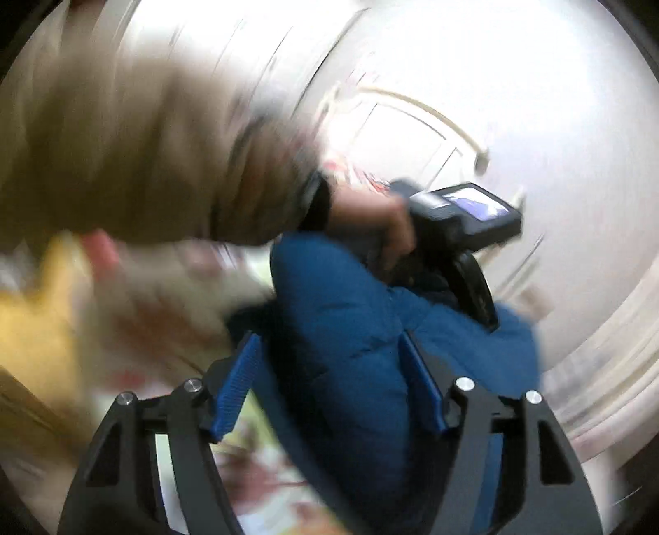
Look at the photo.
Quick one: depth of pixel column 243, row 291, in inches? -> Around 8.9 in
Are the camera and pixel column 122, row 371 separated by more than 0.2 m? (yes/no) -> No
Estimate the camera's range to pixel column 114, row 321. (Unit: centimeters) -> Around 12.7 cm
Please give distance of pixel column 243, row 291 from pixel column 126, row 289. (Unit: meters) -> Around 0.108 m
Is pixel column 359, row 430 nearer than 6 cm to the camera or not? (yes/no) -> No
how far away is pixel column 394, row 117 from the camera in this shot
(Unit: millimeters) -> Around 1292 mm
